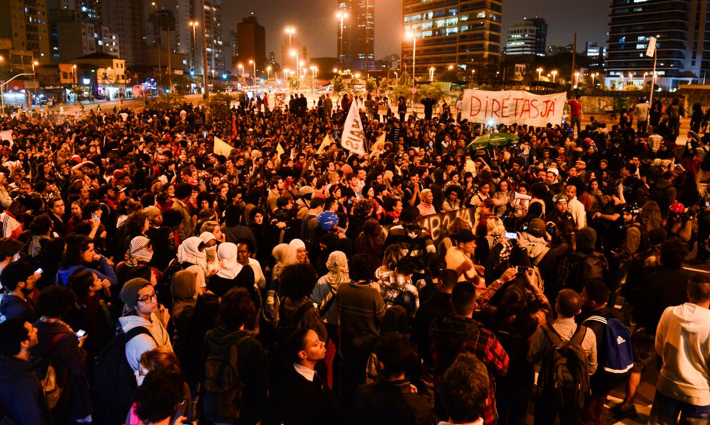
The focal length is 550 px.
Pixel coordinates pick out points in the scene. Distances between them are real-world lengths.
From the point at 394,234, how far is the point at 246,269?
1.80m

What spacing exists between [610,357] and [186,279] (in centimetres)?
360

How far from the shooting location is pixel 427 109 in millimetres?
23094

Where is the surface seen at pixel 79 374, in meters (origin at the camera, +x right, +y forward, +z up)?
(-1.96, 3.88, -1.15)

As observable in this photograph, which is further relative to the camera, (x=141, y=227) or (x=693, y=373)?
(x=141, y=227)

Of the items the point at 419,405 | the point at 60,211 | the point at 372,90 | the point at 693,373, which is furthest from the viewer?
the point at 372,90

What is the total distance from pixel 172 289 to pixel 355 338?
170 centimetres

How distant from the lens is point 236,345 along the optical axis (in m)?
3.80

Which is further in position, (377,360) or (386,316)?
(386,316)

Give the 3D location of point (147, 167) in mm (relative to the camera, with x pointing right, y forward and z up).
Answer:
(-4618, 12188, 994)

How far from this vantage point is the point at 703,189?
1398cm

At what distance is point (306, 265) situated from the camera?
4.67m

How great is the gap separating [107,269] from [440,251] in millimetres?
3458

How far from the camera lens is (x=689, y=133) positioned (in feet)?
48.8

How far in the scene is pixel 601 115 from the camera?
2914 cm

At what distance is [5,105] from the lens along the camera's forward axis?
5744 centimetres

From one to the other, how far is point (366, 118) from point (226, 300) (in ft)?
66.3

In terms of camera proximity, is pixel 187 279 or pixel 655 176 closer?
pixel 187 279

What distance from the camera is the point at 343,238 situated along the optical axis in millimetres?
6285

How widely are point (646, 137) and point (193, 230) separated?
46.7 ft

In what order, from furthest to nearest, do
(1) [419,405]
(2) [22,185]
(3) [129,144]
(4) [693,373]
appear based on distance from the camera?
(3) [129,144] → (2) [22,185] → (4) [693,373] → (1) [419,405]

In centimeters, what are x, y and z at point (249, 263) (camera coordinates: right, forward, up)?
(-108, 558, -52)

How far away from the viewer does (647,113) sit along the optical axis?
18.4 m
